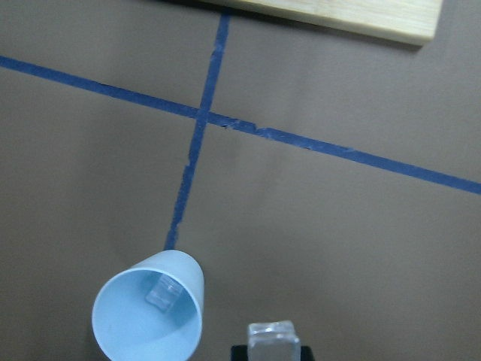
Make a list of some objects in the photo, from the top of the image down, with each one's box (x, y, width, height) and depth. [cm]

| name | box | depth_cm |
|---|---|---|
| light blue cup | [92, 250, 112, 111] | 31.1 |
| clear plastic block | [146, 274, 37, 39] | 32.0 |
| clear plastic block | [248, 320, 53, 41] | 14.7 |

